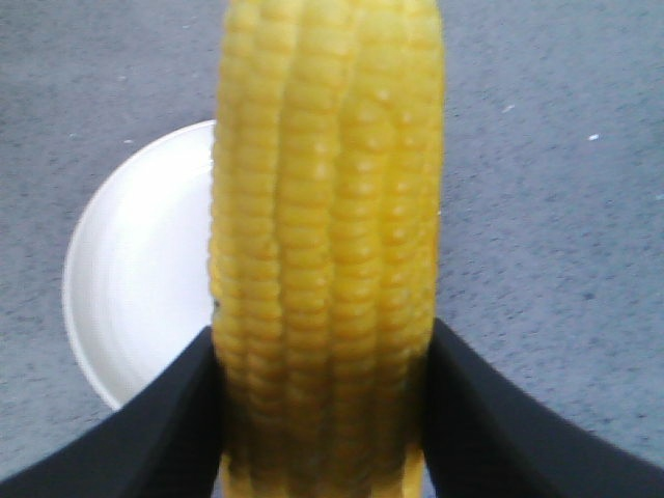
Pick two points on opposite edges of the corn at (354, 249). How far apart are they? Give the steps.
Physical size: about 4.4 cm
Endpoints: (209, 244), (436, 252)
Size in pixels = sqrt((436 - 209)^2 + (252 - 244)^2) = 227 px
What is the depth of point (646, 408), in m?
0.285
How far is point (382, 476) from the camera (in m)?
0.101
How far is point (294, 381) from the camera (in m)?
0.094
